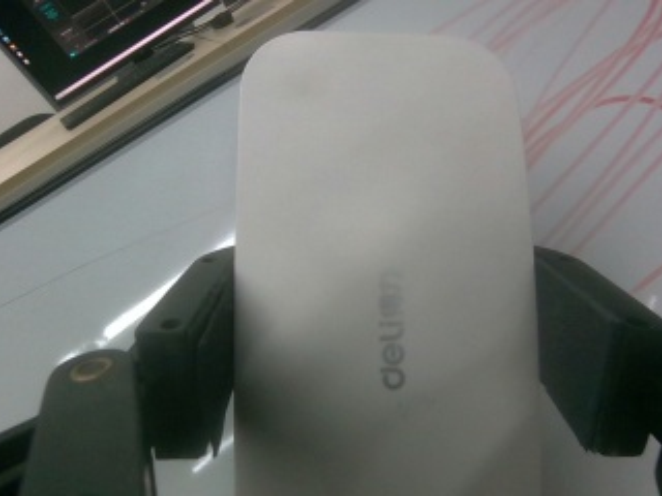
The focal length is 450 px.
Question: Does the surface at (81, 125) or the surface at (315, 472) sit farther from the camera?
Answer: the surface at (81, 125)

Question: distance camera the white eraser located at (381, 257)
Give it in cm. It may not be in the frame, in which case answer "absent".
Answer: around 9.0 cm

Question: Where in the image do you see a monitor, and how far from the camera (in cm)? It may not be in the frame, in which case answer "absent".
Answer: (96, 36), 140.6 cm

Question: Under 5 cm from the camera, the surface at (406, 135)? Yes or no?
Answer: no

